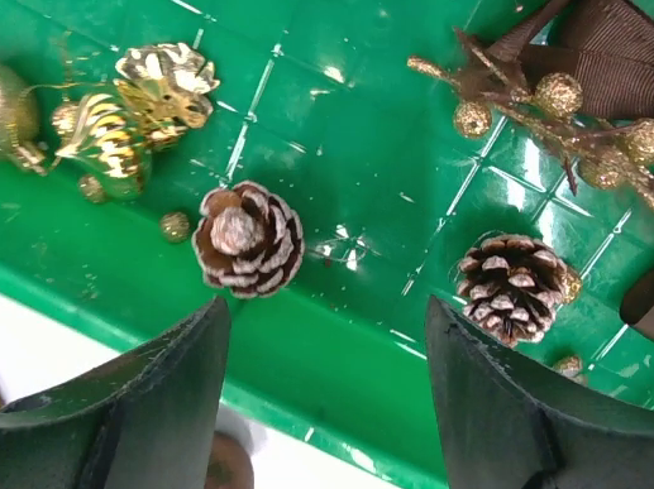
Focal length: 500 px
Operator: If the camera image is displayed rotated a half-turn, which side, left or right, would the pine cone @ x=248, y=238 be on relative to the gold glitter ball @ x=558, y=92?
Robot: right
Operator: If the robot pushed the pine cone sideways toward the gold glitter ball, would it push to the left or right, as seen by the camera?
Robot: right
Operator: Which of the gold glitter ball or the pine cone leaves more empty space between itself and the top of the image?
Robot: the pine cone
Operator: Reading the picture upward from its lower edge, which comes last, the pine cone or the gold glitter ball?
Robot: the gold glitter ball
